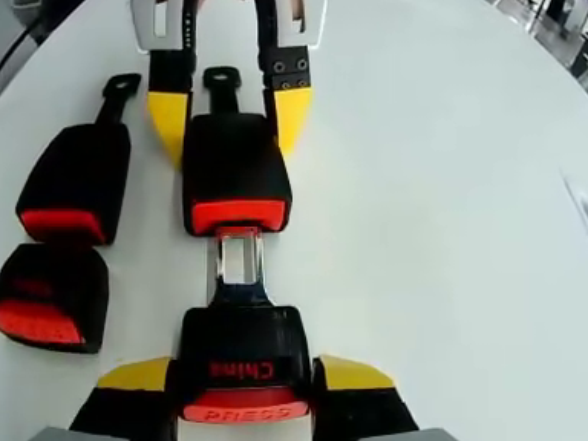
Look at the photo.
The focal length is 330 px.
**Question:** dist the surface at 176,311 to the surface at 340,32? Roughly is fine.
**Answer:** About 12 inches.

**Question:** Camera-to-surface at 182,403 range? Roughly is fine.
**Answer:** About 4 inches.

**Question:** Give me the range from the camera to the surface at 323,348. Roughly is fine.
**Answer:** About 5 inches.

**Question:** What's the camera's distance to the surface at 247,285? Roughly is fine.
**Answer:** About 5 inches.

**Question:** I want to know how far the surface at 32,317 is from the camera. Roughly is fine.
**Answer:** About 4 inches.

